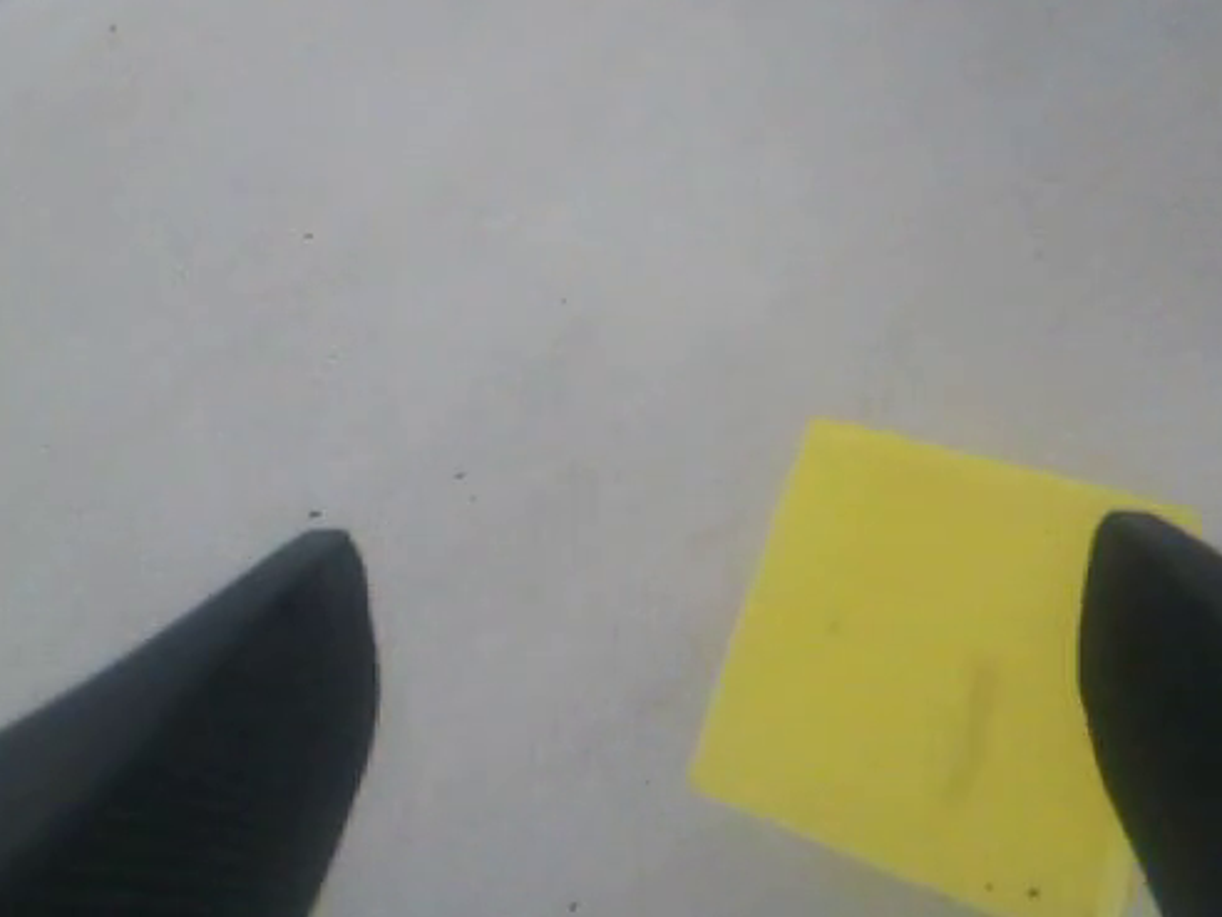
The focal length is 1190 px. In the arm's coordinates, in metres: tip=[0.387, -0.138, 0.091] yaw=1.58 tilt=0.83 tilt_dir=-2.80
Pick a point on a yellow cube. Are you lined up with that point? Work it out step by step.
Yellow cube: pixel (900, 714)
Where the gripper would land if lowered vertically: (837, 712)
Error right in the picture ≈ 0.009 m
Error up in the picture ≈ 0.000 m
Picture right, in the arm's axes = (cos(yaw), sin(yaw)) = (cos(1.58), sin(1.58)) = (-0.009, 1.000)
Picture up, in the arm's axes = (-sin(yaw), cos(yaw)) = (-1.000, -0.009)
Move = error right × picture right + error up × picture up = 0.009 × (-0.009, 1.000) + 0.000 × (-1.000, -0.009) = (0.000, 0.009) m
Goal = tip + move = (0.387, -0.138) + (0.000, 0.009) = (0.387, -0.129) m
Length of the move = √(0.000² + 0.009²) = 0.009 m
Lined up (within 0.02 m)? 0.009 < 0.02, so yes
